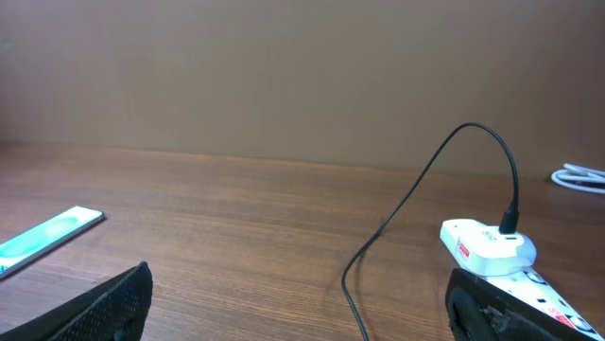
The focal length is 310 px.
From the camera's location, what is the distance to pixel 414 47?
0.516m

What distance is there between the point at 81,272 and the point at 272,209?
0.833 feet

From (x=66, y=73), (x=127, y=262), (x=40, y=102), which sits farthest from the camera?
(x=40, y=102)

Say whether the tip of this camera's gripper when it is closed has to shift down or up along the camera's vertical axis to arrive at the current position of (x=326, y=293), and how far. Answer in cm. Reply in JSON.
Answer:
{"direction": "down", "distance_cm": 9.6}

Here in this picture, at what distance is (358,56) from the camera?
21.34 inches

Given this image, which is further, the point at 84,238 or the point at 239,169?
the point at 239,169

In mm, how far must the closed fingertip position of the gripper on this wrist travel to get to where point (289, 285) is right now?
258

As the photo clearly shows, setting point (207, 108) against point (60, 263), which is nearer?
point (60, 263)

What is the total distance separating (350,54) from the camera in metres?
0.544

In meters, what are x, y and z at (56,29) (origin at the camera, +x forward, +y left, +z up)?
(0.659, 0.529, 0.303)

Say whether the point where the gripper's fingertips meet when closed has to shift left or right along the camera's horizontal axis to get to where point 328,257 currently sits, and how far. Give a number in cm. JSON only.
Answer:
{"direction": "right", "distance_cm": 3.5}

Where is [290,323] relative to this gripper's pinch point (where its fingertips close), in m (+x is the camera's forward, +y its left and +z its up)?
(0.197, 0.008, -0.112)

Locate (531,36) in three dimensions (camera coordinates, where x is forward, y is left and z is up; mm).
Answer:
(472, -361, 207)

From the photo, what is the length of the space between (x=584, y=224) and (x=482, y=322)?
49.3 cm

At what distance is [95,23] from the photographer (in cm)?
63.2

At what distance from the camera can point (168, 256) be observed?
1.258 ft

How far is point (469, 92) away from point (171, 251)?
53.3 cm

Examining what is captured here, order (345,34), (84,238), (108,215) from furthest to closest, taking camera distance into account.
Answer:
(345,34)
(108,215)
(84,238)

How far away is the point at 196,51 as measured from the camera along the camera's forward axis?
1.993 feet

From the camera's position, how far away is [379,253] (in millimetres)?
379

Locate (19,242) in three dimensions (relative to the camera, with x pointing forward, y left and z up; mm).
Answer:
(403, 372, -97)

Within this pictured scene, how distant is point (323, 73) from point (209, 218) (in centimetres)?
32.7

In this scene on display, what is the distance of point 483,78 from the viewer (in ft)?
1.680

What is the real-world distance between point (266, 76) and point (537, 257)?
509 millimetres

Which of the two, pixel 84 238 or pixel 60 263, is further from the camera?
pixel 84 238

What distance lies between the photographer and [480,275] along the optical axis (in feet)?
1.034

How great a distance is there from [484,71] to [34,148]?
102.3 cm
